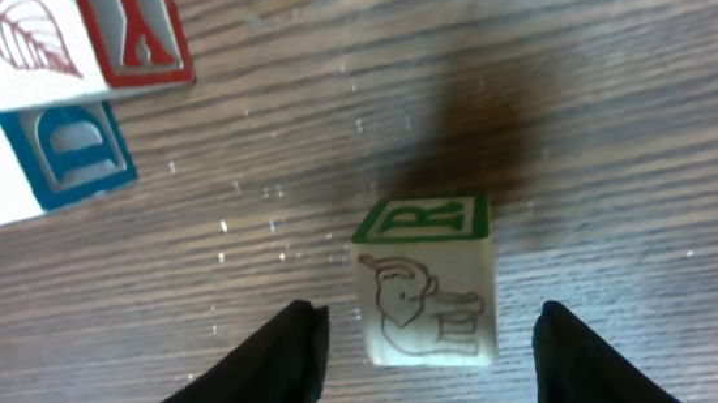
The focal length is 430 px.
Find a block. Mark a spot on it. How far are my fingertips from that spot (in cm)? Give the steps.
Where the fingertips would meet: at (412, 326), depth ~ 9.5 cm
Block: at (422, 241), depth ~ 8.5 cm
Forward = object depth - fingertip depth = 8.5 - 9.5 = -1.0 cm
Right of the fingertips ~ 0.2 cm
Down from the fingertips ~ -2.1 cm
Straight-line distance = sqrt(forward**2 + right**2 + down**2) = sqrt((-1.0)**2 + 0.2**2 + (-2.1)**2) = 2.3 cm
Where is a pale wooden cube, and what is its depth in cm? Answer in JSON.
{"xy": [65, 162], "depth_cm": 10.5}
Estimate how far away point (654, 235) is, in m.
0.108
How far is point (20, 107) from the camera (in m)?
0.092
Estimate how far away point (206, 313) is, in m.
0.137
